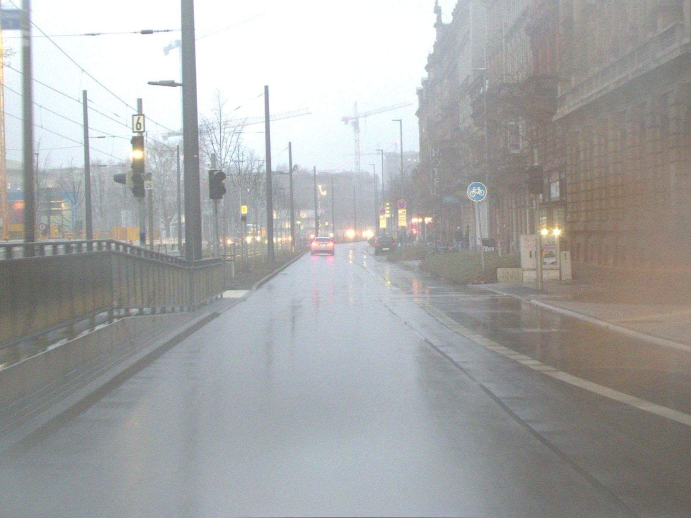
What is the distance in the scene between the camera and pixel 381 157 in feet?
152

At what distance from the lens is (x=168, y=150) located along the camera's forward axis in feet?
108

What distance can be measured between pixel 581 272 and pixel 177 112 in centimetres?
1690

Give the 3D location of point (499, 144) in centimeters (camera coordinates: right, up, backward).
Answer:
(478, 352, -4574)

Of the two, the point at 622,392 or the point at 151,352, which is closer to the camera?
the point at 622,392

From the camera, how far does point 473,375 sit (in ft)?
151

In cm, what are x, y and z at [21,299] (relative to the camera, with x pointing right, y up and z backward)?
(-274, -34, -1252)

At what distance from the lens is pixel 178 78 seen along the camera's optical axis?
32618 millimetres

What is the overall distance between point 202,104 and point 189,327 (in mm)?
12331

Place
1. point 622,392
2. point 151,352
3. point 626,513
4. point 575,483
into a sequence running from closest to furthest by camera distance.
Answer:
point 626,513
point 575,483
point 622,392
point 151,352

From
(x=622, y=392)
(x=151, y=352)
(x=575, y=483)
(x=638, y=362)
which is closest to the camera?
(x=575, y=483)

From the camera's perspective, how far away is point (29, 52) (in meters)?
14.3

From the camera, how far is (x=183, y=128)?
107ft

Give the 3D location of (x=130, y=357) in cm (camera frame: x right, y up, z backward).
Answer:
(-239, -108, -1644)

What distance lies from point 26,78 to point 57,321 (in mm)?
2362

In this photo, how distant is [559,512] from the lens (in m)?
8.25

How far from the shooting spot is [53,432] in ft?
35.3

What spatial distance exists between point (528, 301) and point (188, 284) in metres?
21.5

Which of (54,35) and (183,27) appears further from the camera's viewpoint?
(183,27)

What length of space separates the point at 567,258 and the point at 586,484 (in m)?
36.4

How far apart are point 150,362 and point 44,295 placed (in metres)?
2.94

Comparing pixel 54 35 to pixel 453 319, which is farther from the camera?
pixel 453 319

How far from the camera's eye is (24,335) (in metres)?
12.5
